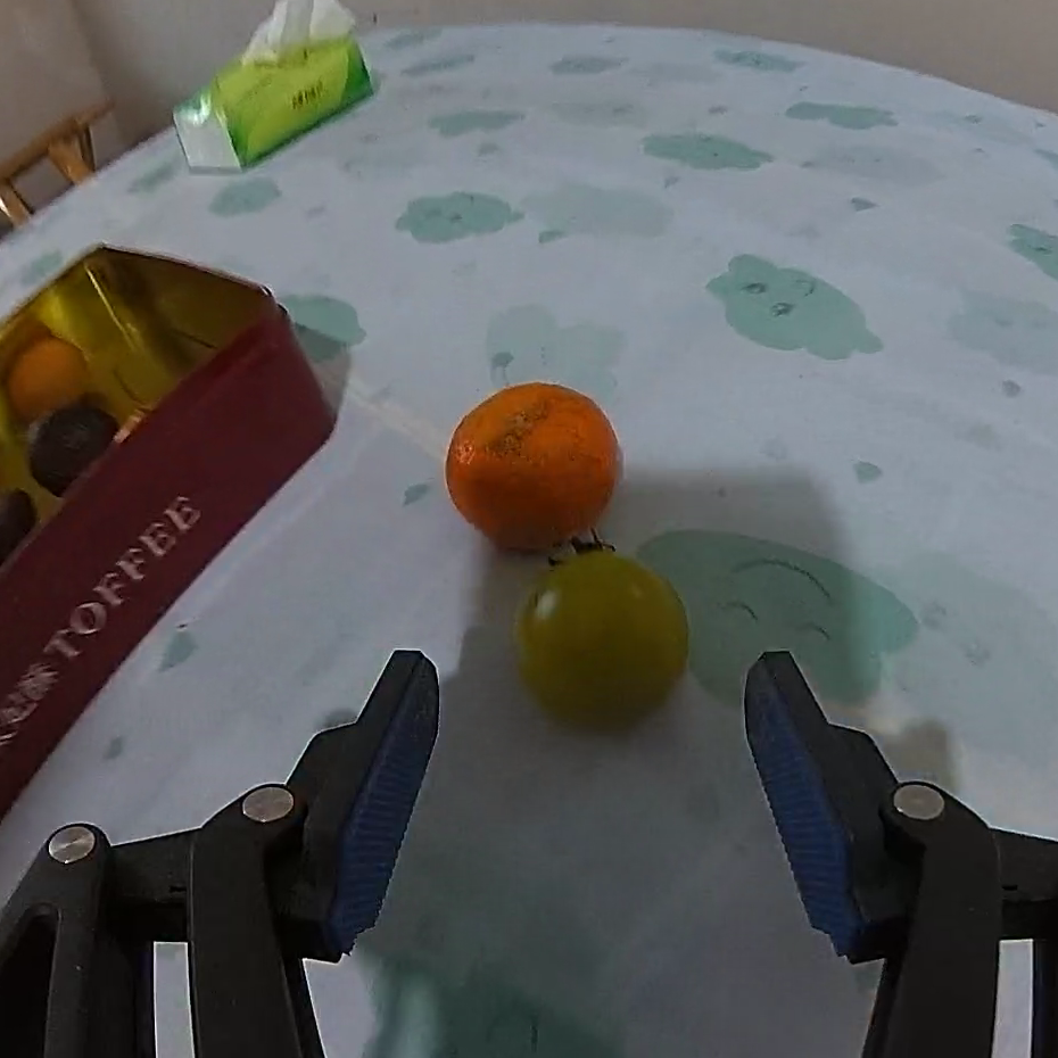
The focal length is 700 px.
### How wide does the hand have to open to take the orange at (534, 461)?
It's about 4.1 cm across.

